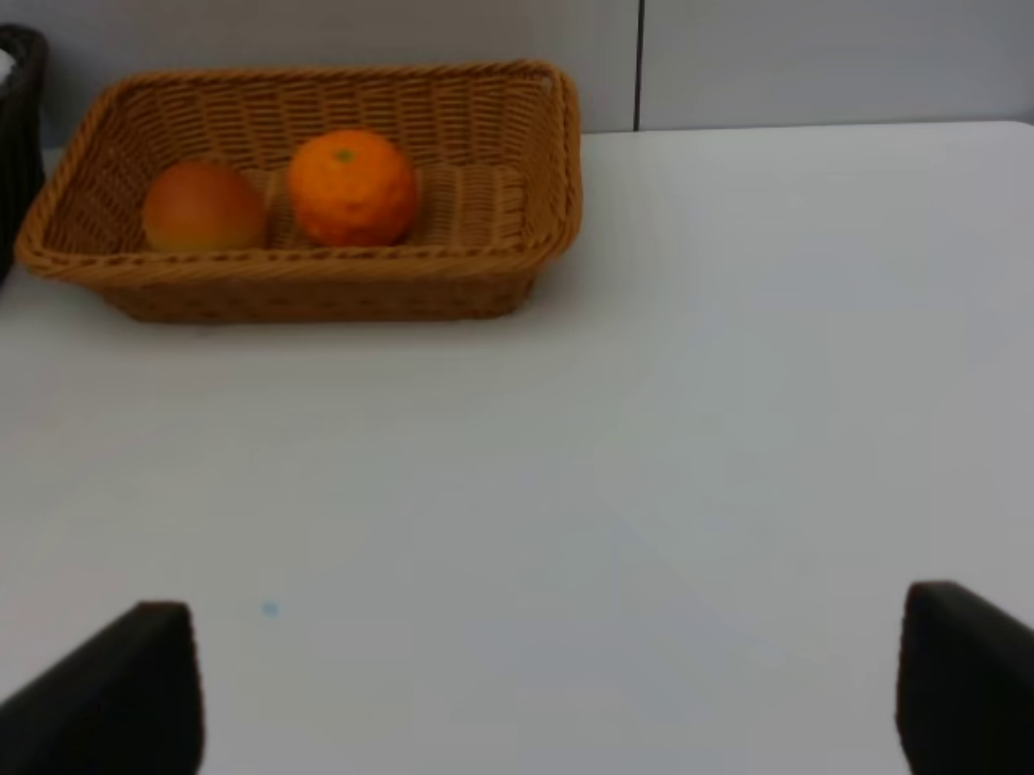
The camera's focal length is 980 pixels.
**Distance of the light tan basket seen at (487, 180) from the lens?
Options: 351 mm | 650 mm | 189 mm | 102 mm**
650 mm

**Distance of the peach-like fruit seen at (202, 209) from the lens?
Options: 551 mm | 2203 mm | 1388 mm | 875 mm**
551 mm

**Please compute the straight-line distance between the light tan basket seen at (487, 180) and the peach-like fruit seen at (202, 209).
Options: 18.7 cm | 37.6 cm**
18.7 cm

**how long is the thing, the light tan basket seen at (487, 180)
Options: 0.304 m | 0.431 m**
0.304 m

